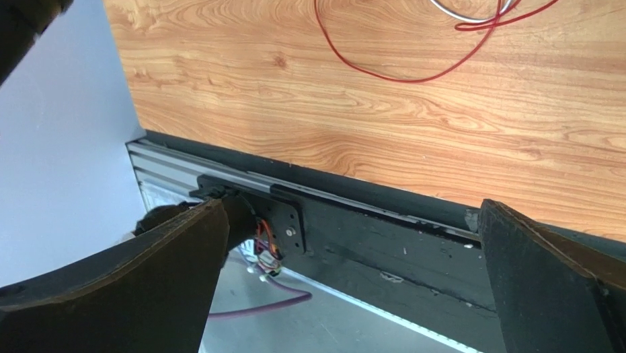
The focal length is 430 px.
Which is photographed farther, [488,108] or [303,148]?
[303,148]

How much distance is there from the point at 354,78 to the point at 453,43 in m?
0.103

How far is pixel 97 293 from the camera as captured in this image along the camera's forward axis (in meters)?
0.080

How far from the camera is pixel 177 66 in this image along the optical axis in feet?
1.884

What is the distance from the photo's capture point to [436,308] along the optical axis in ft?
1.414

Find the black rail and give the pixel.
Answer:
[382, 232]

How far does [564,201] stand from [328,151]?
0.229 m

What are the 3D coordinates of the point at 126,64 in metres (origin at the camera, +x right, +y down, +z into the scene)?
(-0.277, -0.168, 0.666)

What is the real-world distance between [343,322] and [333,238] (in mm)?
128

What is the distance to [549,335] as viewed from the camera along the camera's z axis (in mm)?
92

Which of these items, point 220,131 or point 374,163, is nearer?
point 374,163

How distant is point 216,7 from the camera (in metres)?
0.479

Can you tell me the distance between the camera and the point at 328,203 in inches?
19.09

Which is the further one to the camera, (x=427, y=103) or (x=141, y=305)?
(x=427, y=103)

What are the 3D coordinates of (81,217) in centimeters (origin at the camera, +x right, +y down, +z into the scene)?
(-38.2, 6.6, 75.7)

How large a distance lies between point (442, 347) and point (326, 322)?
0.176 m

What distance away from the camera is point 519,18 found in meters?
0.272

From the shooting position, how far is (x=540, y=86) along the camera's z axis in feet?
0.932
